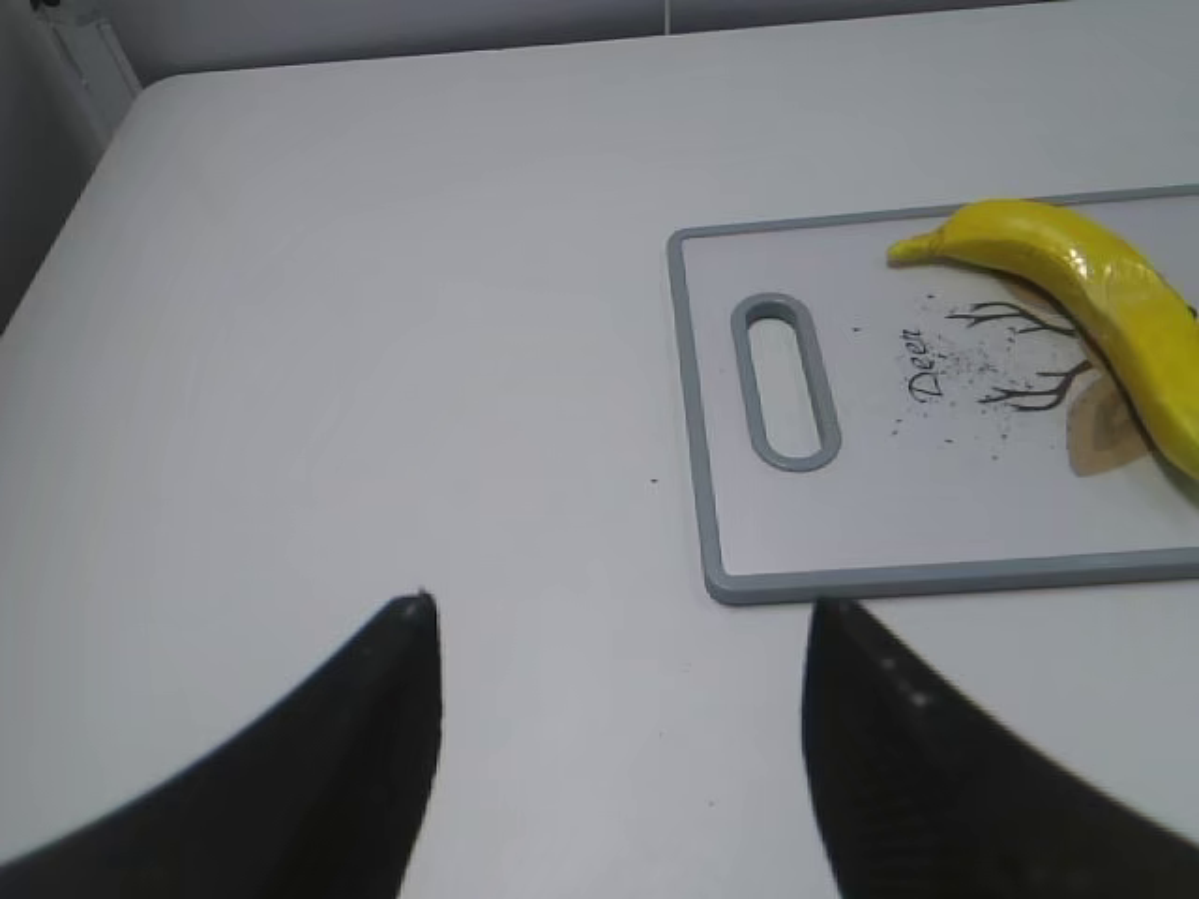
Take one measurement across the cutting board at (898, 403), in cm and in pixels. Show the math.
Physical size ≈ 19.3 cm
Endpoints: (687, 419), (1117, 388)
Size in pixels = √((1117 − 687)² + (419 − 388)²) = 431 px
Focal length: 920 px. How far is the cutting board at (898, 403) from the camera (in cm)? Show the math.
Depth = focal length × physical size / size in pixels = 920 × 19.3 / 431 = 41.2 cm
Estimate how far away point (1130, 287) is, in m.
0.416
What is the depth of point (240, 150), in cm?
60.2
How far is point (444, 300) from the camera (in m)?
0.499
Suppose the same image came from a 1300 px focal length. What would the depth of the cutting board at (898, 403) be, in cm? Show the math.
Depth = focal length × physical size / size in pixels = 1300 × 19.3 / 431 = 58.2 cm
